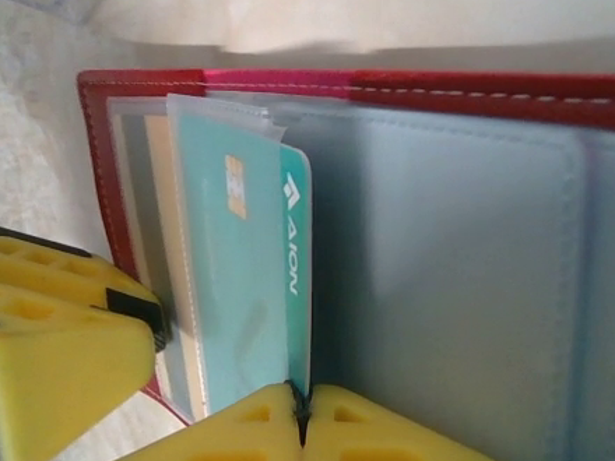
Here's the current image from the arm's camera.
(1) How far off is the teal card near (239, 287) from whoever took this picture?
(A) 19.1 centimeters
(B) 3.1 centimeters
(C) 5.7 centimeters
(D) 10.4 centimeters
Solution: (D)
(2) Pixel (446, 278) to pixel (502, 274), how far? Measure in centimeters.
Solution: 0.8 centimeters
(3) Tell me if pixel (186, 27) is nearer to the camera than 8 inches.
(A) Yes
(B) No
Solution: (A)
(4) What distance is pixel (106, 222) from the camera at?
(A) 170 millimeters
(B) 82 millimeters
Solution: (A)
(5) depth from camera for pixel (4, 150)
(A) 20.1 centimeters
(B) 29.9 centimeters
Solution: (B)
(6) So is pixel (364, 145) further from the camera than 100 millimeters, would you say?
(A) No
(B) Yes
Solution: (A)
